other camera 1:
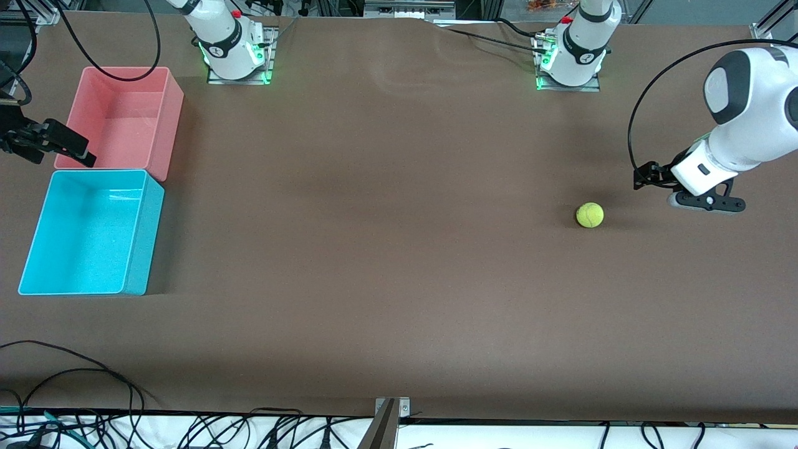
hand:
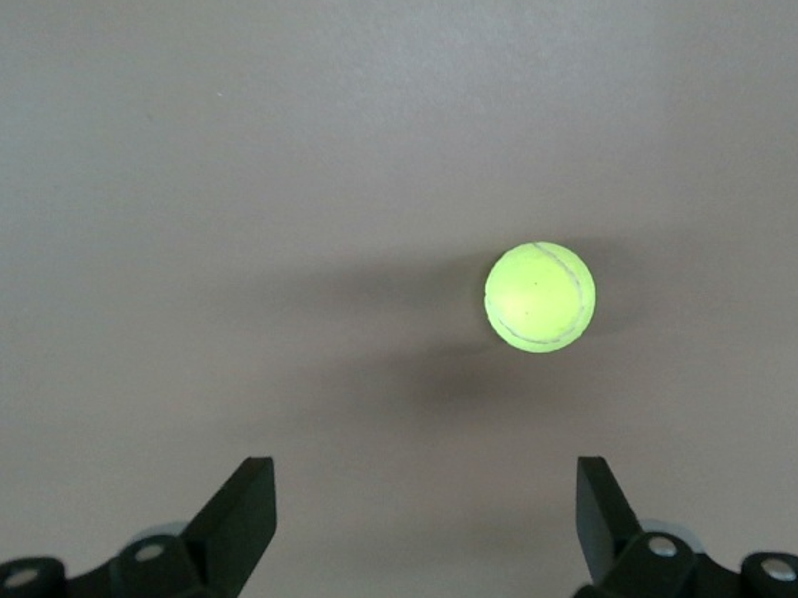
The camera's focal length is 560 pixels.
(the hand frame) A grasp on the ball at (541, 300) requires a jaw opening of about 6.5 cm.
